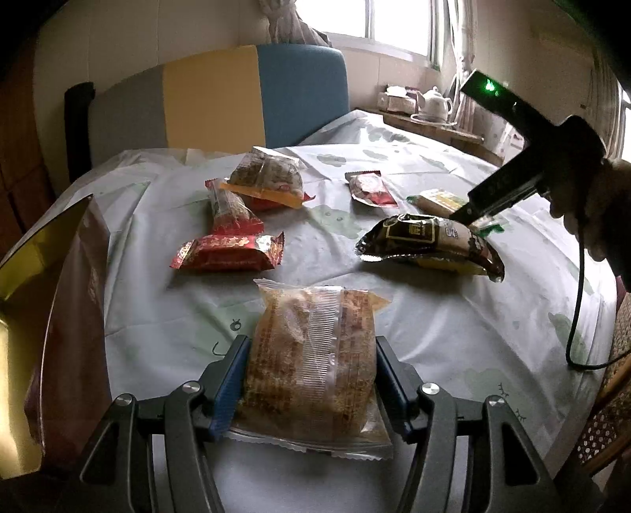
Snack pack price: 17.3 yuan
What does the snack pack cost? 17.3 yuan
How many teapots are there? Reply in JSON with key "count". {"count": 1}
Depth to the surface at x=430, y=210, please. I'd say 9.4 inches.
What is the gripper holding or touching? A clear-wrapped brown snack
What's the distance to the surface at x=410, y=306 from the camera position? It's roughly 5.7 inches from the lens.
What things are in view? Wrapped snacks, a table with a pale cover, a striped chair, a white teapot, a window
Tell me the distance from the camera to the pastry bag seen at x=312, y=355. Around 4.0 inches.
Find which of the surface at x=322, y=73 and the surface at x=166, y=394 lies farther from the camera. The surface at x=322, y=73 is deeper.
